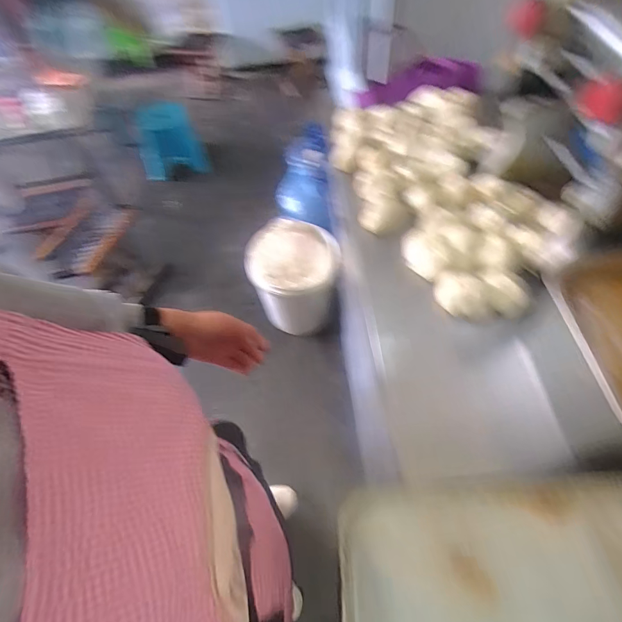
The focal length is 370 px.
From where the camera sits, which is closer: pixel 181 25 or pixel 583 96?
pixel 583 96

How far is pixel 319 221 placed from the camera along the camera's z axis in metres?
1.36

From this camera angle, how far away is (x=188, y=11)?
1.98 metres

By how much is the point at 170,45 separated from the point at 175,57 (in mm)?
76

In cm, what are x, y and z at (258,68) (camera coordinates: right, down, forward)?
(-32.3, -148.1, 226.7)

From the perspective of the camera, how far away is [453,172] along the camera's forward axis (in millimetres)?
740

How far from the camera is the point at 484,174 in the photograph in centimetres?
72.9

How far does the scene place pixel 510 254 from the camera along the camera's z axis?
0.64m

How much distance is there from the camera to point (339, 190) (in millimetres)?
1176

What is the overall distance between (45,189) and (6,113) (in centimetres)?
33.8

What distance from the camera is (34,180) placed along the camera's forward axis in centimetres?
168.2

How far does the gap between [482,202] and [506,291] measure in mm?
206

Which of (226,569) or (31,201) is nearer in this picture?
(226,569)

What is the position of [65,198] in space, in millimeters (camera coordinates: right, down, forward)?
(-1105, -507, 1674)

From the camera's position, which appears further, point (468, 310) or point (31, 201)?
point (31, 201)

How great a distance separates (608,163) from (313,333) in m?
1.15

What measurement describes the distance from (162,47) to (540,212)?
2.36 metres

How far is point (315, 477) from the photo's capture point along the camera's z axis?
1.24 m

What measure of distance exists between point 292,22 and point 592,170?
7.734 ft

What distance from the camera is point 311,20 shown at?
2.11 m

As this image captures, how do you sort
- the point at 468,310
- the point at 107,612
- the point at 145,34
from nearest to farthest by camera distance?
the point at 107,612, the point at 468,310, the point at 145,34

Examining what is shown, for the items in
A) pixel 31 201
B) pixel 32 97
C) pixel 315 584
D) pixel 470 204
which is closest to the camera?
pixel 470 204

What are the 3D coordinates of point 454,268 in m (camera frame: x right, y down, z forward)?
(0.248, -0.072, 0.641)
